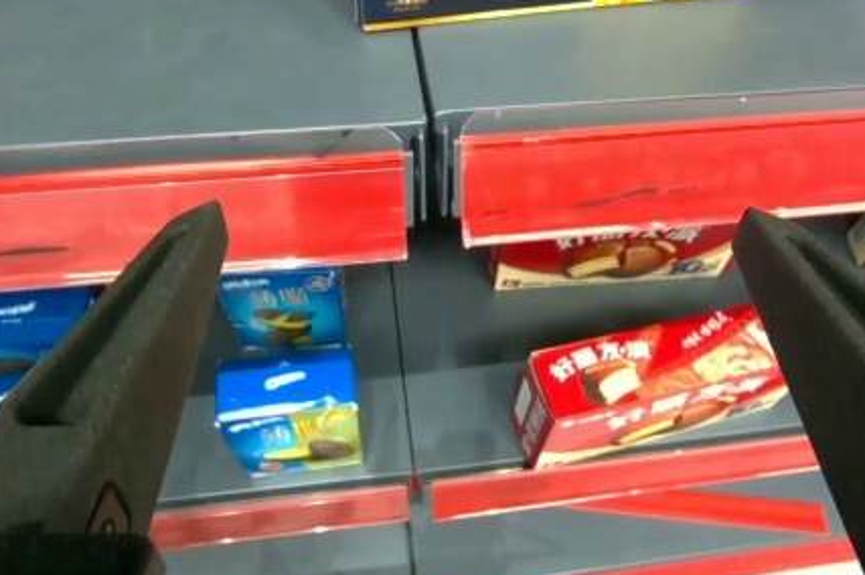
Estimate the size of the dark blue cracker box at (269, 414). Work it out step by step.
Actual span ≈ 9.4 cm
Opposite edges: (215, 421), (356, 405)
Span in pixels = √((356 - 215)² + (421 - 405)²) = 142 px
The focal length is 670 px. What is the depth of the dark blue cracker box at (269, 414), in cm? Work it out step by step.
Depth = focal length × actual span / span in pixels = 670 × 9.4 / 142 = 44.4 cm
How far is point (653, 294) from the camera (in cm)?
64.4
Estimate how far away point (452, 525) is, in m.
0.58
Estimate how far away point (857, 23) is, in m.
0.25
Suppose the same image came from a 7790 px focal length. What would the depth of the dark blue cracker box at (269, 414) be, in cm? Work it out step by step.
Depth = focal length × actual span / span in pixels = 7790 × 9.4 / 142 = 515.7 cm
